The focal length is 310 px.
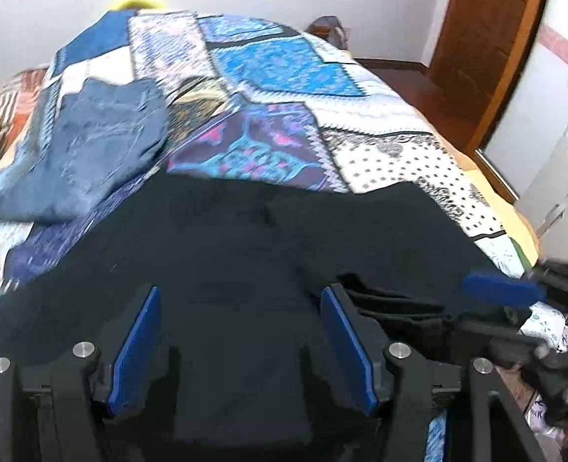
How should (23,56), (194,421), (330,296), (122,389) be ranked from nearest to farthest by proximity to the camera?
(122,389) < (330,296) < (194,421) < (23,56)

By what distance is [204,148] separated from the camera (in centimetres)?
31.3

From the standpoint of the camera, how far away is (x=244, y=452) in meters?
0.125

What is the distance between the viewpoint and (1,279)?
0.210 metres

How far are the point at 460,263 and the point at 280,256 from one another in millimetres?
165

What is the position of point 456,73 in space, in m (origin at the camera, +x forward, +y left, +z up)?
(1.761, -1.321, 1.110)

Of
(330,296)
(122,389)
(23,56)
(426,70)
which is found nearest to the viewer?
(122,389)

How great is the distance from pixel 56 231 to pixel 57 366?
28.9 cm

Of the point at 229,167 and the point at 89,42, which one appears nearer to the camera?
the point at 229,167

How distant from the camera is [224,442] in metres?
0.127

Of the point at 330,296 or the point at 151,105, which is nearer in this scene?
the point at 330,296

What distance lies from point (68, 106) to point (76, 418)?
0.547 metres

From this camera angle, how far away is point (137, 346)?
7.9 cm

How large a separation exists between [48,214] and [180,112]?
264mm

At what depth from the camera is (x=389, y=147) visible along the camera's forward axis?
0.420 metres

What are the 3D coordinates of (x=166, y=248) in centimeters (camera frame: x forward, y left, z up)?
(19.7, 7.9, -1.3)

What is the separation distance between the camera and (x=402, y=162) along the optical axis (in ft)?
1.331

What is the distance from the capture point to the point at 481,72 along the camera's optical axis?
1565 millimetres

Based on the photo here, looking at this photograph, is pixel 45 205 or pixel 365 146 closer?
pixel 45 205

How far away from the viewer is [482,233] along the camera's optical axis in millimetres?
338

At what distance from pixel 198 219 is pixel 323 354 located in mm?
127

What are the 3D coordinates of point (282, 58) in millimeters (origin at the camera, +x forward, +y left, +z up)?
(543, -6, 343)

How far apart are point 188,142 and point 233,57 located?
37.1 centimetres
